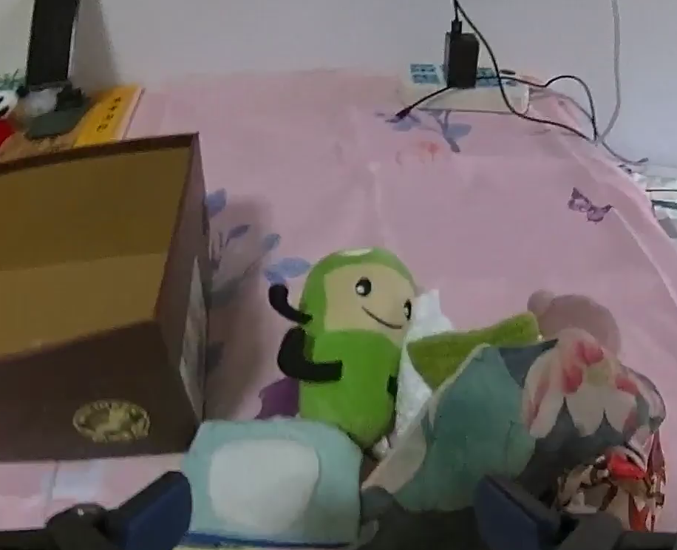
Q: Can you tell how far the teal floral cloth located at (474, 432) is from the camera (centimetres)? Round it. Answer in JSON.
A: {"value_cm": 22}
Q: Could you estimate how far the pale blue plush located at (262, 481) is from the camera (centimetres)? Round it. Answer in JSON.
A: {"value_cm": 25}
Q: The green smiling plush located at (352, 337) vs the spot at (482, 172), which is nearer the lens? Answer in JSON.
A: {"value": "green smiling plush located at (352, 337)"}
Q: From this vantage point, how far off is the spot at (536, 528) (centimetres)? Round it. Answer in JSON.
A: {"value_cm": 9}
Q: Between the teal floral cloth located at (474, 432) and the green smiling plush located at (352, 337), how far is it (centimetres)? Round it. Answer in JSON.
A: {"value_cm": 10}
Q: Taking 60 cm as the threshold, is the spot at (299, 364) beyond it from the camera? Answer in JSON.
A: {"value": false}
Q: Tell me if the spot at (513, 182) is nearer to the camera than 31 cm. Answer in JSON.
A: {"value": false}
